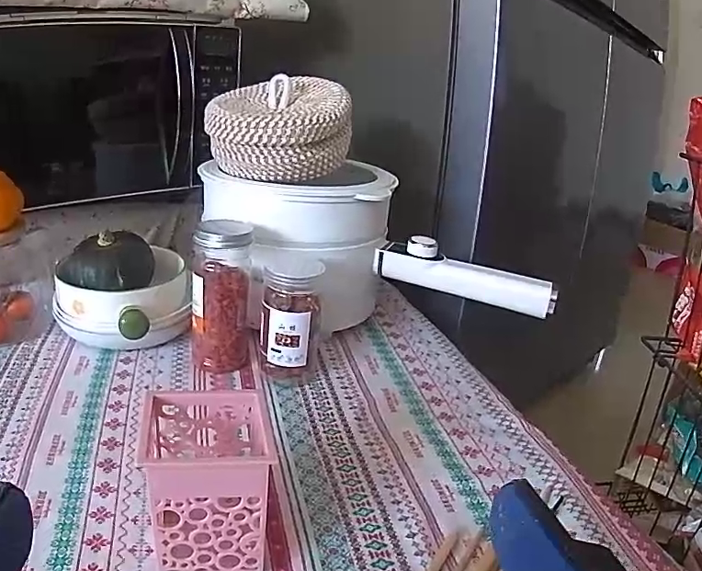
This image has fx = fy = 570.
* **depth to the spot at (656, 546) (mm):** 373
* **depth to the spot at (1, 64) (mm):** 552
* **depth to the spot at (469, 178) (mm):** 755
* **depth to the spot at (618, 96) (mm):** 1009
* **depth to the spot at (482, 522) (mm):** 400
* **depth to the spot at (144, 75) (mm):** 692
